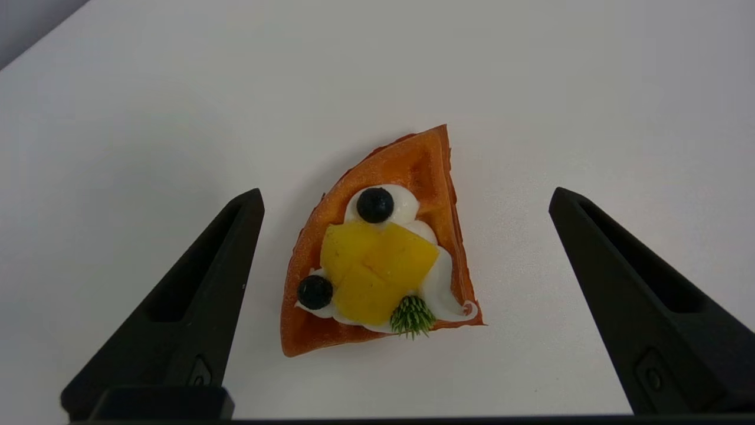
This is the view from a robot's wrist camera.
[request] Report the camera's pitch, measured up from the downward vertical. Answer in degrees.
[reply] Approx. 2°
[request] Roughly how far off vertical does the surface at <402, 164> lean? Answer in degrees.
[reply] Approx. 74°
